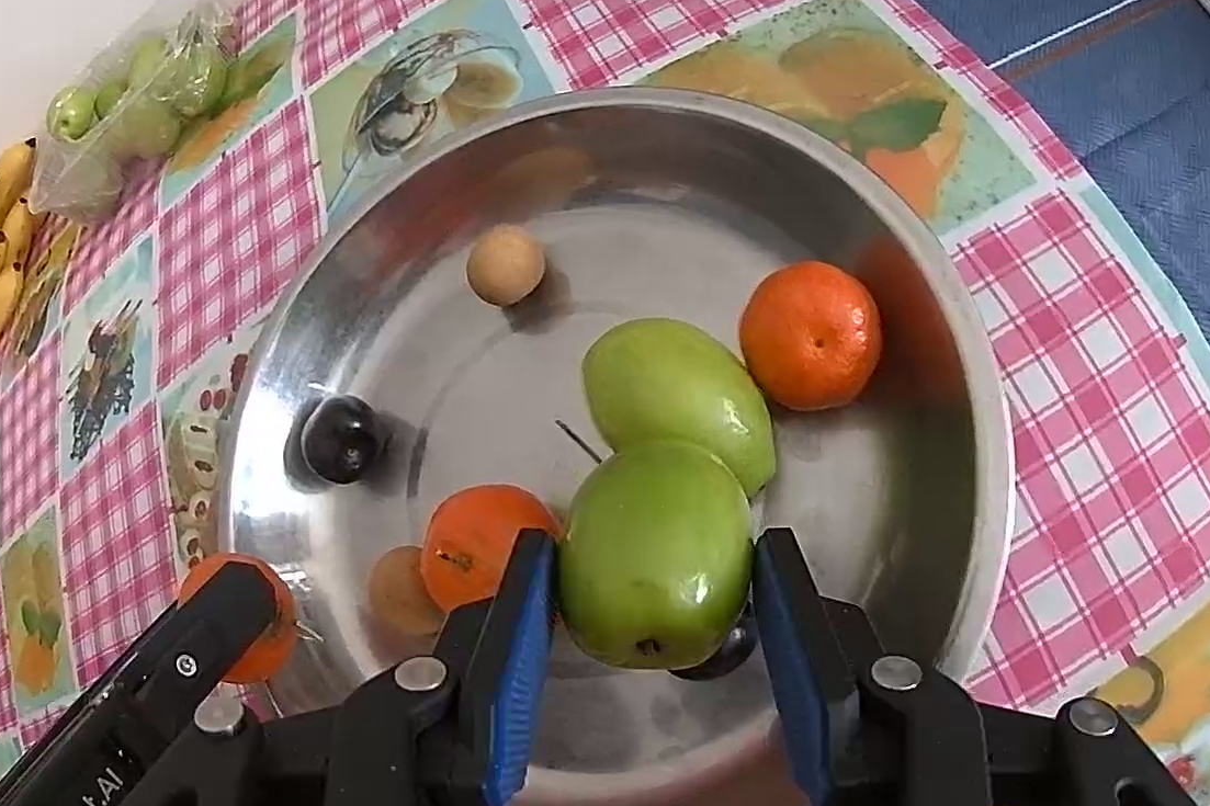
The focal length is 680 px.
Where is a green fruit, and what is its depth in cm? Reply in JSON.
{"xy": [654, 554], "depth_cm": 10.3}
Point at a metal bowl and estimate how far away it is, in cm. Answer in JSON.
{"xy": [660, 797], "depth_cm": 15.3}
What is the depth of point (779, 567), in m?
0.100
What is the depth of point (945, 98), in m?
0.200
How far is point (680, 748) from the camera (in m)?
0.159
